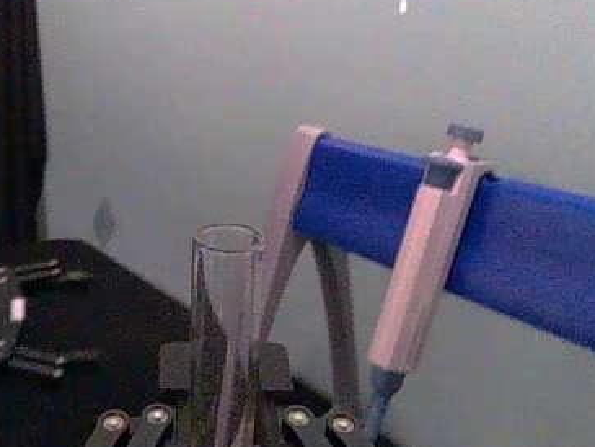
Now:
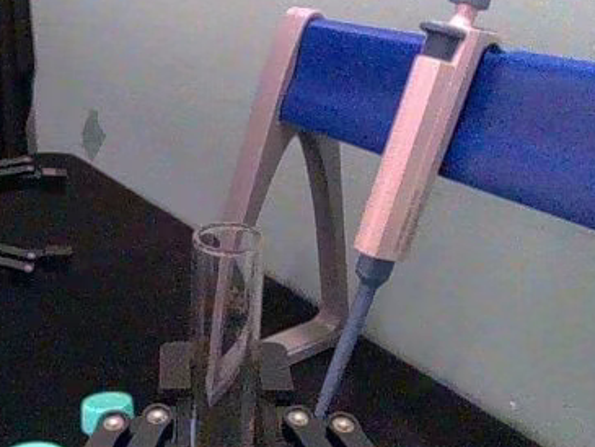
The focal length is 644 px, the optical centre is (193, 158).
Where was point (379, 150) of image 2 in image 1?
[386, 264]
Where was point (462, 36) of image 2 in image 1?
[459, 169]
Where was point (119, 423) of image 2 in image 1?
on the gripper
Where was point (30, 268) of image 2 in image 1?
[59, 373]
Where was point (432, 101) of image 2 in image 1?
[436, 226]
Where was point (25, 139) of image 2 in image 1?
[35, 224]
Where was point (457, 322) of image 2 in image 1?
[467, 420]
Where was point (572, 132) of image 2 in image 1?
[564, 257]
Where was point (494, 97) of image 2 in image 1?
[491, 220]
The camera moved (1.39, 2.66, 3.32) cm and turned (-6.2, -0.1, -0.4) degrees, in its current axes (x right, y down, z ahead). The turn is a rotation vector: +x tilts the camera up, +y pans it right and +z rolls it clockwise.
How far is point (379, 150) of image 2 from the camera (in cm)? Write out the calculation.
Same point in image 1: (386, 264)
Lens distortion: small
Corrected for the turn = (386, 264) rotated by (6.2, 0.1, 0.4) degrees = (384, 195)
Parallax in y = 195 - 150 = 45 px
Pixels from centre = 195 - 158 = 37 px
Depth = (focal length × move down - pixels from centre × move ahead) / parallax = (644 × 2.66 - 37 × 3.32) / 45 = (1713.04 - 122.84) / 45 = 1590.2 / 45 = 35.3 cm
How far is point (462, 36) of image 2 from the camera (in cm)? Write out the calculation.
Same point in image 1: (459, 169)
Lens distortion: small
Corrected for the turn = (459, 169) rotated by (6.2, 0.1, 0.4) degrees = (462, 101)
Parallax in y = 101 - 36 = 65 px
Pixels from centre = 101 - 158 = -57 px
Depth = (focal length × move down - pixels from centre × move ahead) / parallax = (644 × 2.66 - (-57) × 3.32) / 65 = (1713.04 - (-189.24)) / 65 = 1902.28 / 65 = 29.3 cm
